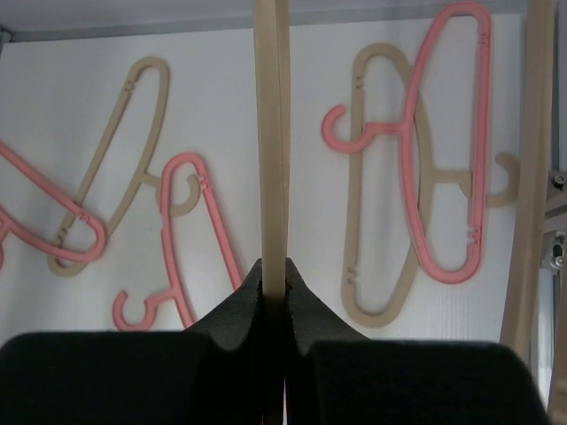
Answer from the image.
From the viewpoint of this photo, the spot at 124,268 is 56.8cm away.
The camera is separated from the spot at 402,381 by 3.1cm.
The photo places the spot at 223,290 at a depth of 52.2cm.
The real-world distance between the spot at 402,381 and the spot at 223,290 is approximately 51.1cm.
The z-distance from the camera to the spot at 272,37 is 9.3cm.
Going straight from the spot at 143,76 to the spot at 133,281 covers 37.0cm.
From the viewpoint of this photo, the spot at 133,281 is 56.0cm away.
